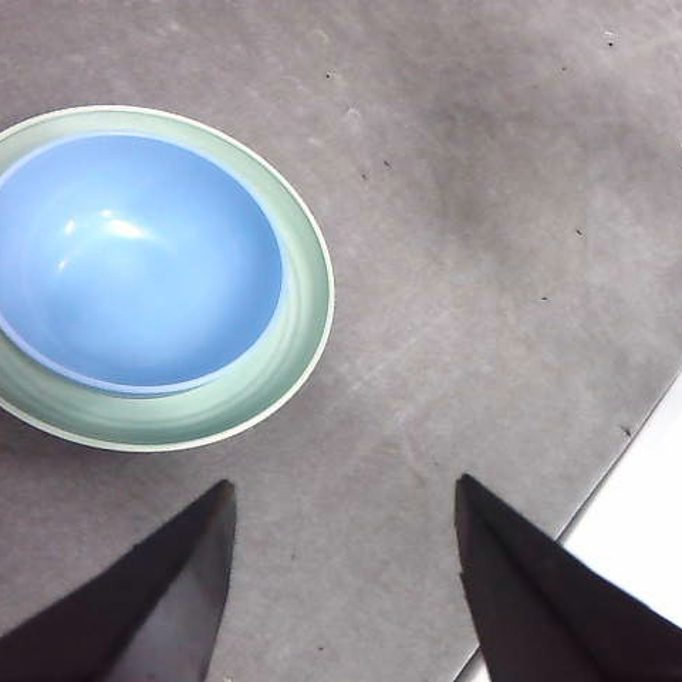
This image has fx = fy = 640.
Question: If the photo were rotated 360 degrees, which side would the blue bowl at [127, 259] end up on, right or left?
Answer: left

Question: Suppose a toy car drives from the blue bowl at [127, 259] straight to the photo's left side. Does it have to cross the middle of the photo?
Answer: no

